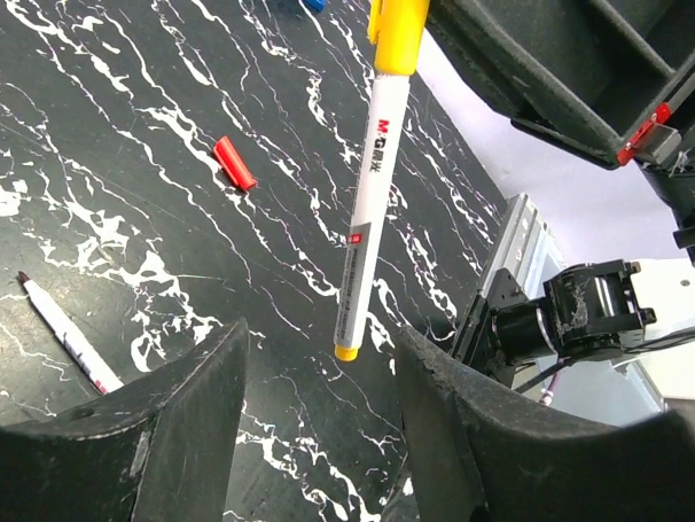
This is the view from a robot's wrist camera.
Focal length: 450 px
Input: For a vector drawn from the yellow cap near (397, 22) to the red cap near (224, 149) in image coordinates, does its horizontal component point right or left?
Output: left
Input: If I tell you to grab whichever is farther left in the image, which do you take, the red cap near (224, 149) or the yellow cap near (397, 22)?
Output: the red cap
Input: If a horizontal line swept down the image from its top edge, which would it touch first, the white pen near (65, 329) or the red cap near (224, 149)?
Output: the red cap
Input: Pulling the white pen near (65, 329) to centre it in the picture: is the leading edge its right or left side?
Output: right
Input: Moving straight at a fixed speed, which of the white pen near (65, 329) or the yellow cap near (397, 22) would take the camera fewer seconds to touch?
Output: the yellow cap
Input: If the robot's leftward approach in the camera view was meant to end in line with the white pen near (65, 329), which error did it make, overshot or stopped short?
Output: stopped short
